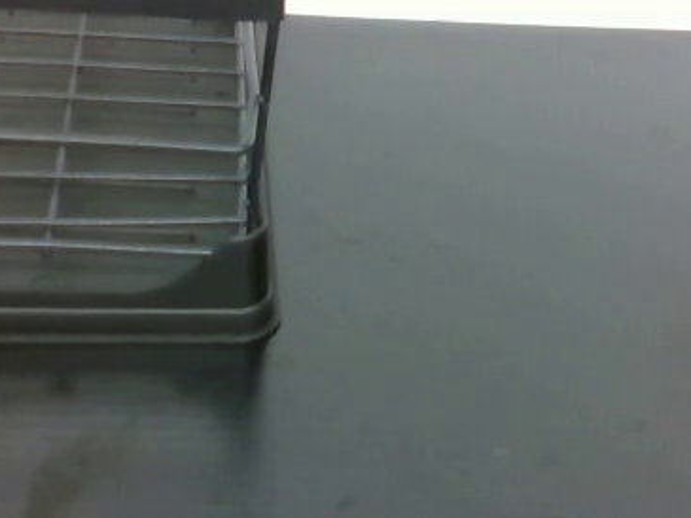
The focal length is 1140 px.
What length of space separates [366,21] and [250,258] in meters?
0.242

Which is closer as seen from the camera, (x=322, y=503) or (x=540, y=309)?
(x=322, y=503)

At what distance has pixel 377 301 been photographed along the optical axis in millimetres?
431

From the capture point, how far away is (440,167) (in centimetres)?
51.3

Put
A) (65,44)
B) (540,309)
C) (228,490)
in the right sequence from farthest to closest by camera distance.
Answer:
(65,44), (540,309), (228,490)

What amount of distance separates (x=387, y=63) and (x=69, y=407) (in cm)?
28.4

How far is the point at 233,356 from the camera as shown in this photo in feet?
1.303

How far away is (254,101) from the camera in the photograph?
1.398 feet

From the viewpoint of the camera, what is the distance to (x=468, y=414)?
1.273 feet

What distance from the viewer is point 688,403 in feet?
1.333

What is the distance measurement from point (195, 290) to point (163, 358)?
0.031 meters

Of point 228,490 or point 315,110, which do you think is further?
point 315,110

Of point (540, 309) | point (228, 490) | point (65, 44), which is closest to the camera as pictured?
point (228, 490)

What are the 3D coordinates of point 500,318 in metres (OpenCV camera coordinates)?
(0.059, 0.023, 0.433)

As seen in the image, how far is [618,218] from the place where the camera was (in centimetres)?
49.8

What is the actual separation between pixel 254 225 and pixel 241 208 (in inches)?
1.05

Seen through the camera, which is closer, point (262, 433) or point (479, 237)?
point (262, 433)

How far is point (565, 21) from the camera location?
69.7 cm

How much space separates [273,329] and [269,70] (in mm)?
90

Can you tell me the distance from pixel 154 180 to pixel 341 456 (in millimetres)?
159

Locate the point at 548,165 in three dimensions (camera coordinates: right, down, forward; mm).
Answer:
(92, -42, 527)

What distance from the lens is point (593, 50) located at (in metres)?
0.629

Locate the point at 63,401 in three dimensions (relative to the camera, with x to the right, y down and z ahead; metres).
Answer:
(-0.091, 0.046, 0.368)
